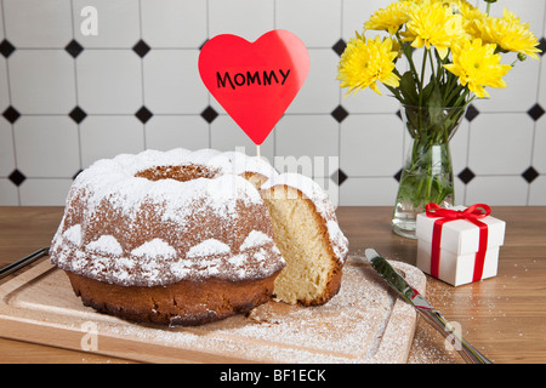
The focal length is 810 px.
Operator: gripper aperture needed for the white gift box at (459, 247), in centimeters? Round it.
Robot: About 7 cm across.
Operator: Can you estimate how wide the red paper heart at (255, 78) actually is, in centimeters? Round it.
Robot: Maybe 9 cm.
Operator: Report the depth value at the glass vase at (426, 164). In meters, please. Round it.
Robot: Approximately 0.83 m.
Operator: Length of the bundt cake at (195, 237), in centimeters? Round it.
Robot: Roughly 24 cm at its longest.
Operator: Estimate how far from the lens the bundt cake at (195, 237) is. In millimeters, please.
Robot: I'd estimate 639 mm.
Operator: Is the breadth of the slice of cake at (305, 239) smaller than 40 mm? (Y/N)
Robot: N.
